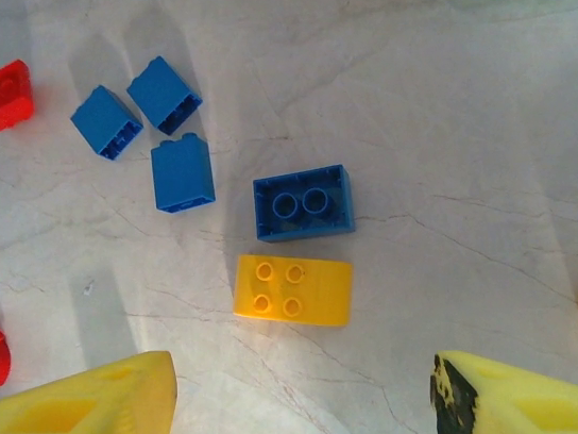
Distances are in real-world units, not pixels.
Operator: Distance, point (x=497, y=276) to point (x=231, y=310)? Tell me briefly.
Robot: They're about 140 millimeters apart.
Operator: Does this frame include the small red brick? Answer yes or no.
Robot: Yes
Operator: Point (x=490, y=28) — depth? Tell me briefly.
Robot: Approximately 216 millimeters.
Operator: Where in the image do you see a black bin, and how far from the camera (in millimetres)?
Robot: I can't find the black bin in this picture.
